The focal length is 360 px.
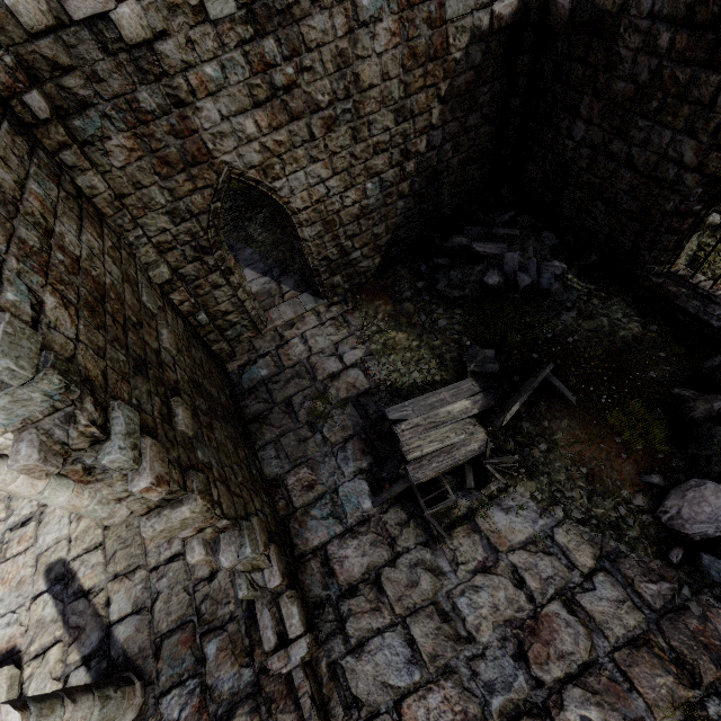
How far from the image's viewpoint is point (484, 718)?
5.07m

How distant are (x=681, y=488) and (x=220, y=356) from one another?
9.82 meters

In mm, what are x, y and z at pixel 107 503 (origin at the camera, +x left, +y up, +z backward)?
(5275, -2973, -7520)

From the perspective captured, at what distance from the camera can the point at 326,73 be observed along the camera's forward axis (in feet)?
21.1

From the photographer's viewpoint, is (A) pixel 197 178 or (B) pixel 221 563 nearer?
(B) pixel 221 563

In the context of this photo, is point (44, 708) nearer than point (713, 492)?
Yes

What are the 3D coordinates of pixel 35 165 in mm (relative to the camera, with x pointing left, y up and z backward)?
(4318, 2597, -4789)

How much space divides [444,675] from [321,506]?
10.7 ft

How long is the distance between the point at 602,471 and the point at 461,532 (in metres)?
2.75

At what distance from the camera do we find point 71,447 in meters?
3.53

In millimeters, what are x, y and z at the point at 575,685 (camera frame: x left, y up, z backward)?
(-3016, -4568, -5066)

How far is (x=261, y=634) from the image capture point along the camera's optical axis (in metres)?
5.68

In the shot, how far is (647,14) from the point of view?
550 cm

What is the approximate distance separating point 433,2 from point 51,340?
8061mm

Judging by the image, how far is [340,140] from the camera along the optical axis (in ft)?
24.1

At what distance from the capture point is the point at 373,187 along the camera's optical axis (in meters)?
8.44

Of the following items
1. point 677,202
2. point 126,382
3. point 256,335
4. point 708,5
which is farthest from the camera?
point 256,335

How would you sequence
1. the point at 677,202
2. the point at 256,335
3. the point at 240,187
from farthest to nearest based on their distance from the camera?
the point at 240,187, the point at 256,335, the point at 677,202

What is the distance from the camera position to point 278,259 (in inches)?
472

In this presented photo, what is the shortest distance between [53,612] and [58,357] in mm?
7000

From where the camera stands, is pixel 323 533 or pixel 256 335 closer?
pixel 323 533

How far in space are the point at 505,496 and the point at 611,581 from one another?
6.11ft

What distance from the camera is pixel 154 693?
6039 millimetres
